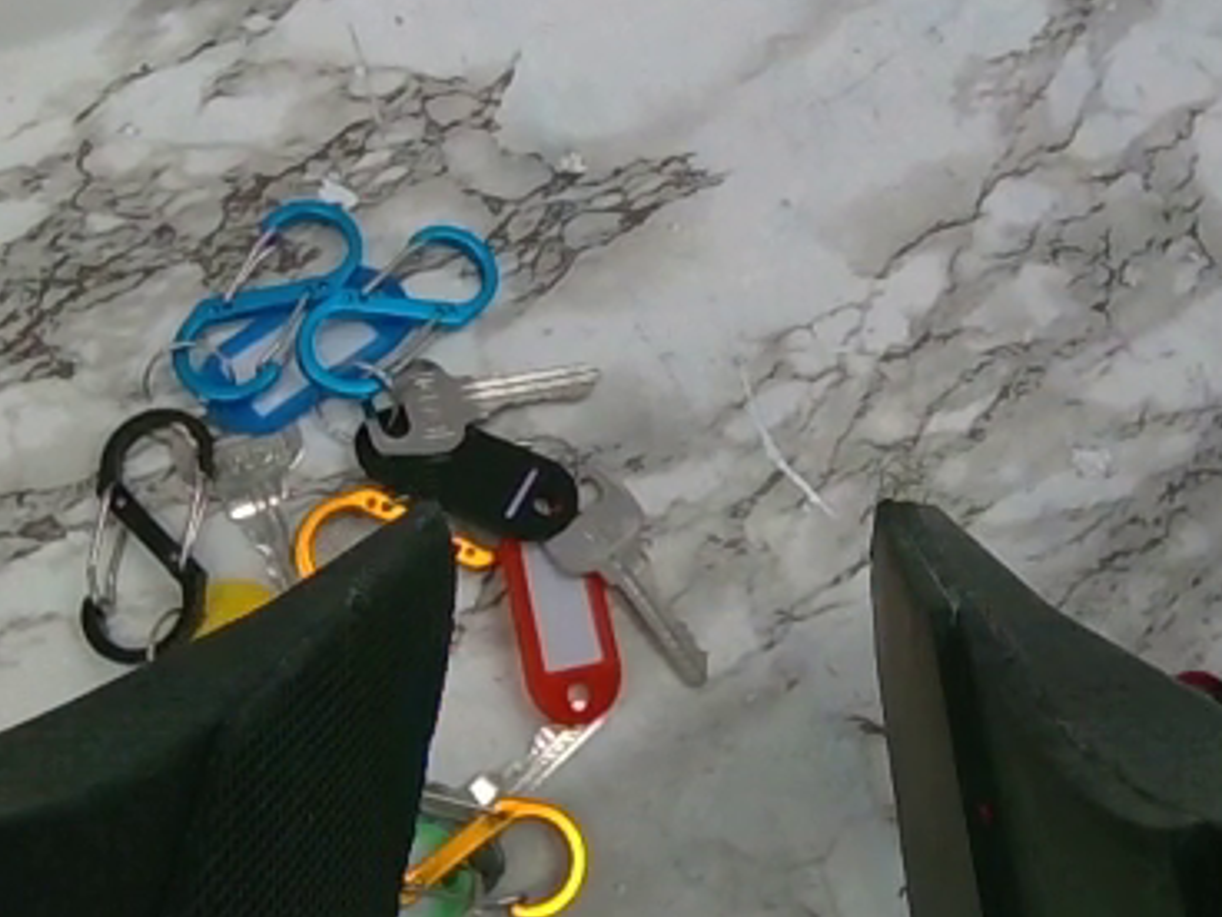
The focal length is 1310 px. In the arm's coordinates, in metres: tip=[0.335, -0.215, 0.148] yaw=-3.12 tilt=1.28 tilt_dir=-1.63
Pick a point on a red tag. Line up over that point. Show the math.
Red tag: at (556, 632)
Going straight down, the gripper lands at: (508, 702)
Offset right in the picture ≈ 0.009 m
Offset up in the picture ≈ 0.014 m
Picture right, in the arm's axes = (cos(yaw), sin(yaw)) = (cos(-3.12), sin(-3.12)) = (-1.000, -0.022)
Picture up, in the arm's axes = (-sin(yaw), cos(yaw)) = (0.022, -1.000)
Move = offset right × picture right + offset up × picture up = 0.009 × (-1.000, -0.022) + 0.014 × (0.022, -1.000) = (-0.009, -0.014) m
Target = tip + move = (0.335, -0.215) + (-0.009, -0.014) = (0.326, -0.229) m
Length of the move = √((-0.009)² + (-0.014)²) = 0.017 m
Lined up to begin with (within 0.02 m)? 0.017 < 0.02, so yes
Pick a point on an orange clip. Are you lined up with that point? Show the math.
Orange clip: at (523, 862)
Going straight down, the gripper lands at: (508, 702)
Offset right in the picture ≈ 0.005 m
Offset up in the picture ≈ -0.030 m
Picture right, in the arm's axes = (cos(yaw), sin(yaw)) = (cos(-3.12), sin(-3.12)) = (-1.000, -0.022)
Picture up, in the arm's axes = (-sin(yaw), cos(yaw)) = (0.022, -1.000)
Move = offset right × picture right + offset up × picture up = 0.005 × (-1.000, -0.022) + (-0.030) × (0.022, -1.000) = (-0.006, 0.030) m
Target = tip + move = (0.335, -0.215) + (-0.006, 0.030) = (0.329, -0.185) m
Length of the move = √((-0.006)² + 0.030²) = 0.031 m
Lined up (within 0.02 m)? 0.031 ≥ 0.02, so no
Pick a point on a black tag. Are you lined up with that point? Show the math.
Black tag: at (466, 476)
Going straight down, the gripper lands at: (508, 702)
Offset right in the picture ≈ -0.012 m
Offset up in the picture ≈ 0.044 m
Picture right, in the arm's axes = (cos(yaw), sin(yaw)) = (cos(-3.12), sin(-3.12)) = (-1.000, -0.022)
Picture up, in the arm's axes = (-sin(yaw), cos(yaw)) = (0.022, -1.000)
Move = offset right × picture right + offset up × picture up = -0.012 × (-1.000, -0.022) + 0.044 × (0.022, -1.000) = (0.013, -0.044) m
Target = tip + move = (0.335, -0.215) + (0.013, -0.044) = (0.348, -0.259) m
Length of the move = √(0.013² + (-0.044)²) = 0.046 m
Lined up (within 0.02 m)? 0.046 ≥ 0.02, so no
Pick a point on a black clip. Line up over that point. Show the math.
Black clip: at (154, 526)
Going straight down, the gripper lands at: (508, 702)
Offset right in the picture ≈ -0.071 m
Offset up in the picture ≈ 0.031 m
Picture right, in the arm's axes = (cos(yaw), sin(yaw)) = (cos(-3.12), sin(-3.12)) = (-1.000, -0.022)
Picture up, in the arm's axes = (-sin(yaw), cos(yaw)) = (0.022, -1.000)
Move = offset right × picture right + offset up × picture up = -0.071 × (-1.000, -0.022) + 0.031 × (0.022, -1.000) = (0.072, -0.029) m
Target = tip + move = (0.335, -0.215) + (0.072, -0.029) = (0.407, -0.244) m
Length of the move = √(0.072² + (-0.029)²) = 0.078 m
Lined up to begin with (within 0.02 m)? 0.078 ≥ 0.02, so no
